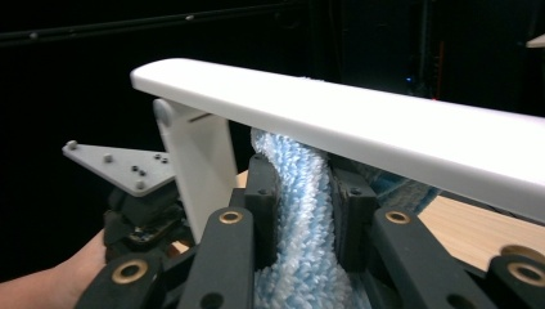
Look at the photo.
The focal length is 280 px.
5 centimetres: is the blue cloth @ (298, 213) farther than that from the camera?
yes

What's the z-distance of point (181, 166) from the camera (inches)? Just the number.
6.2

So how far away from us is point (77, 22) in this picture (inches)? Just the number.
36.7

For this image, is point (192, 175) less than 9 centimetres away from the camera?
no

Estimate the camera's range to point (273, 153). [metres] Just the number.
0.094

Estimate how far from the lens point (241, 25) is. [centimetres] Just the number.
133.0

